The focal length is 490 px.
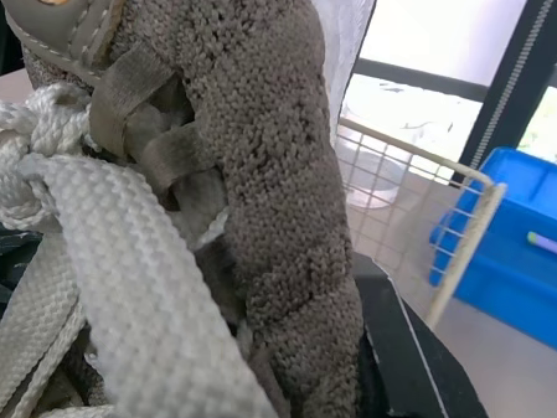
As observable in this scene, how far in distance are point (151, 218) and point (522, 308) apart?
1.442 feet

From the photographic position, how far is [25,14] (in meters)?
0.067

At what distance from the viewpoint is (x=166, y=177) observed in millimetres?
64

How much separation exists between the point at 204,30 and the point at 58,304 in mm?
56

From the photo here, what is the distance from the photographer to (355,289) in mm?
65

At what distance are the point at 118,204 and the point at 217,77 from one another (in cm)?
2.0

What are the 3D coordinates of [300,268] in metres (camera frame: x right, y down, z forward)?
(0.003, 0.008, 0.062)

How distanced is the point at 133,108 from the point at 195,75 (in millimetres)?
11

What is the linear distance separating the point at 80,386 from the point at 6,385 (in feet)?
0.045

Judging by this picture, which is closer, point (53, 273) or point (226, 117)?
point (226, 117)

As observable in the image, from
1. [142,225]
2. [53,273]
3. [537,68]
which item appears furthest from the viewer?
[537,68]

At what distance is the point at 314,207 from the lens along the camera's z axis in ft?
0.205

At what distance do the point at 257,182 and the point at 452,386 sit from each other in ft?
0.113

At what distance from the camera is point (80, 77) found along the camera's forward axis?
7.0 centimetres

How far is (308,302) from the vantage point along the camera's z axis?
63 mm

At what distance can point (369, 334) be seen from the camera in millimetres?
62

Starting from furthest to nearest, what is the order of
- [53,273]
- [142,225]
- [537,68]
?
1. [537,68]
2. [53,273]
3. [142,225]

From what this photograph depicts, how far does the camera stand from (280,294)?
62mm

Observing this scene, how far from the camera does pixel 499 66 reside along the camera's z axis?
27.56 inches

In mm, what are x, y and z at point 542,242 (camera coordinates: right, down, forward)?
(249, 32, 484)

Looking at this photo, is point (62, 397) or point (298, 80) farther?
point (62, 397)

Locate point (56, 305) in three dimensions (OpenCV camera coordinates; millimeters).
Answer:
(-41, 18, 85)
